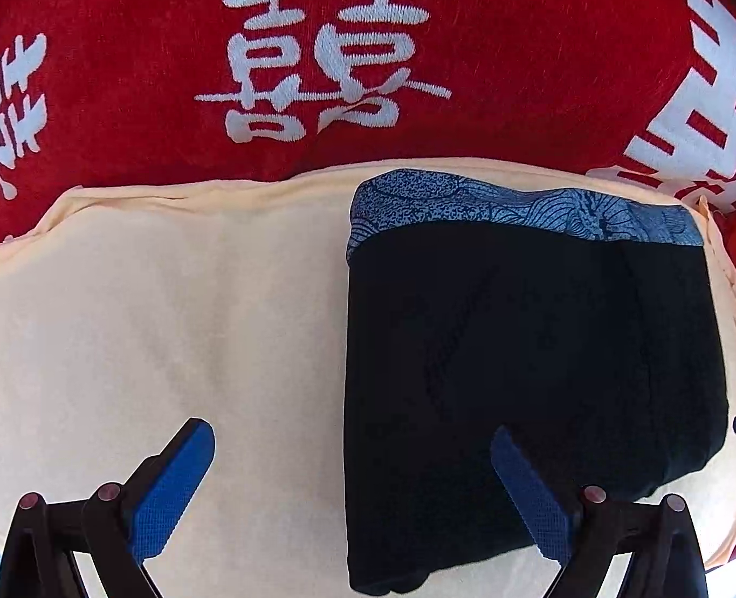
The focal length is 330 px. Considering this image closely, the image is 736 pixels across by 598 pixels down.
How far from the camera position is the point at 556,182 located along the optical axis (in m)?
0.250

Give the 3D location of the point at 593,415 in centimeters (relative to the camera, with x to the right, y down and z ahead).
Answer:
(11.6, 5.6, 13.1)

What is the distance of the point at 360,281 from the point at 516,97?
0.581 ft

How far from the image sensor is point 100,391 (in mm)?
197

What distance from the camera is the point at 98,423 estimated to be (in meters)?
0.187

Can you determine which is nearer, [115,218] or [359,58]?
[359,58]

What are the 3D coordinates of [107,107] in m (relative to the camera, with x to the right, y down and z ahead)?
(-0.199, -0.156, 0.164)

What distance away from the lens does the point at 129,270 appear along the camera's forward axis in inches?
9.10

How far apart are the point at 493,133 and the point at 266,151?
17.6cm

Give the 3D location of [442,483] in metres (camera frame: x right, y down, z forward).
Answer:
(0.032, 0.075, 0.118)

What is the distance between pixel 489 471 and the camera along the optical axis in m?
0.119

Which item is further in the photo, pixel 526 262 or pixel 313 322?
pixel 313 322

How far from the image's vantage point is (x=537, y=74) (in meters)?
0.166

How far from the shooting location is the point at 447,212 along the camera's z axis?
15.7 centimetres

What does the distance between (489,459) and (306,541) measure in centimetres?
13.7

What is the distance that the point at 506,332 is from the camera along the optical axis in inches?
5.57

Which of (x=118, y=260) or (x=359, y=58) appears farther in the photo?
(x=118, y=260)

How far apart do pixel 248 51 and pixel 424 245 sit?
0.174 metres

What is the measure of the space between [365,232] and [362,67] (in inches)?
4.40

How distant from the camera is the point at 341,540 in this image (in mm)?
170

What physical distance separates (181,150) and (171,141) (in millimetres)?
12
